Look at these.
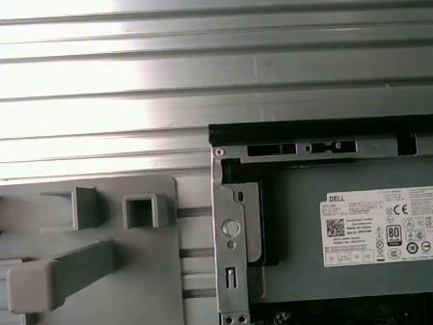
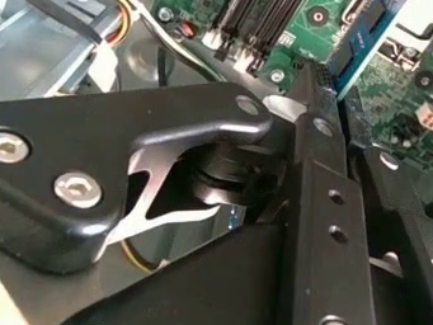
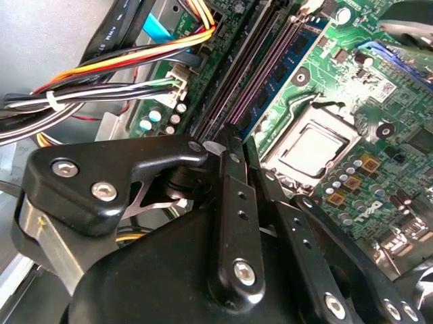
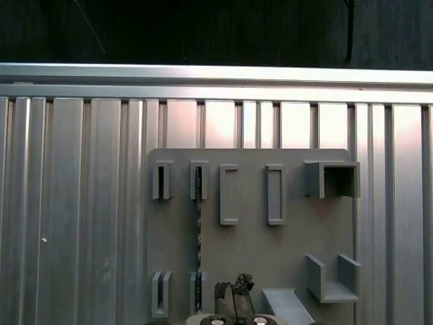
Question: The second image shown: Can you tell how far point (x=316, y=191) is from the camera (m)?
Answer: 0.10 m

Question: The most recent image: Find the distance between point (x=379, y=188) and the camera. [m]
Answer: 0.35 m

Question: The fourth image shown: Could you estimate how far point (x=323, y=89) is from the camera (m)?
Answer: 0.36 m

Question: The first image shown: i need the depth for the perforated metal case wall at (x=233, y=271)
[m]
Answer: 0.20 m

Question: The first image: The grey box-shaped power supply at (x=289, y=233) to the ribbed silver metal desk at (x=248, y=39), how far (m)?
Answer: 0.24 m

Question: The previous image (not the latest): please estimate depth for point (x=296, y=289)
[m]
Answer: 0.07 m

